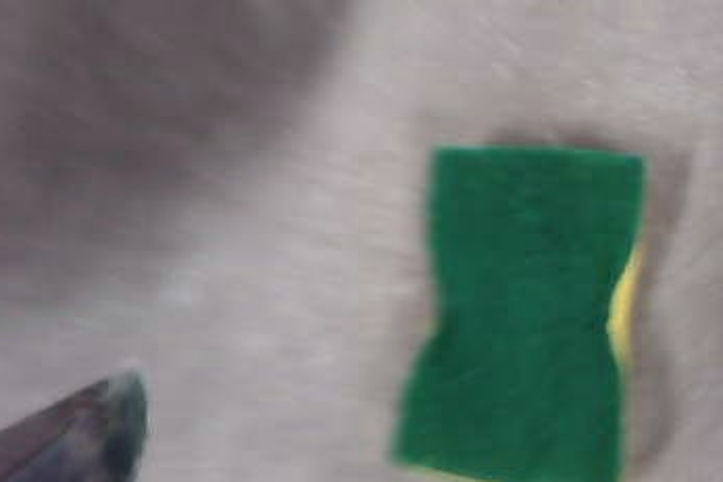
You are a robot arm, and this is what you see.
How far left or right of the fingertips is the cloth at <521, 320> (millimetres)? Around 14mm to the right.
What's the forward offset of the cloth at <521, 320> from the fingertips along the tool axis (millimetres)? Approx. 128mm.
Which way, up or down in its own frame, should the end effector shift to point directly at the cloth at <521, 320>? Go down.
